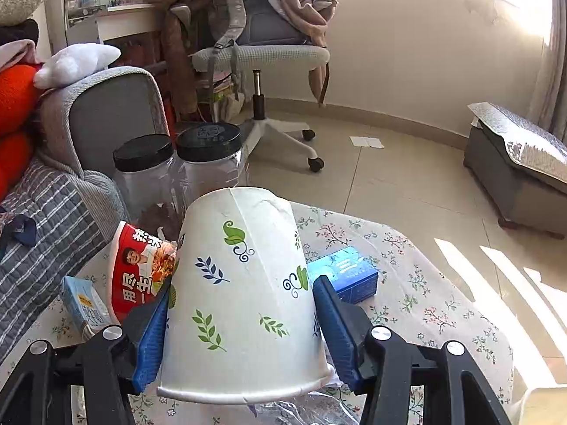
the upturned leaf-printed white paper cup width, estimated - 5.4 centimeters
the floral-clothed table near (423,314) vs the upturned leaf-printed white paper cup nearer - the upturned leaf-printed white paper cup
